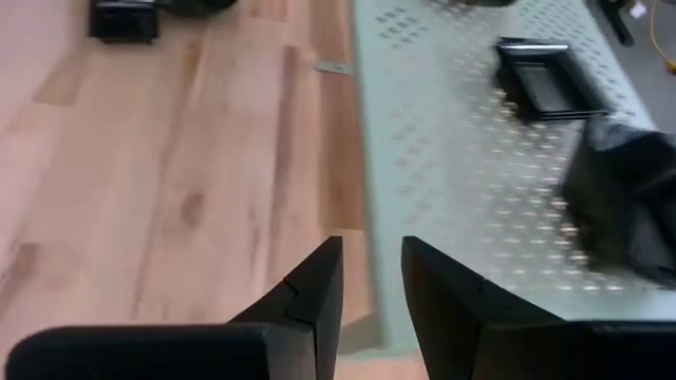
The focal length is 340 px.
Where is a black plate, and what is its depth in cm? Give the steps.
Location: (545, 82)
Opposite edges: (498, 79), (588, 79)
Size in the image = 588 - 498 = 90 px
Physical size ≈ 6.0 cm
Depth = focal length · physical size / size in the image = 340 · 6.0 / 90 = 22.7 cm
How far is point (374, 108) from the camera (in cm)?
18.9
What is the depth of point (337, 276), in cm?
8.2
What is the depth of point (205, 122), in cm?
33.2
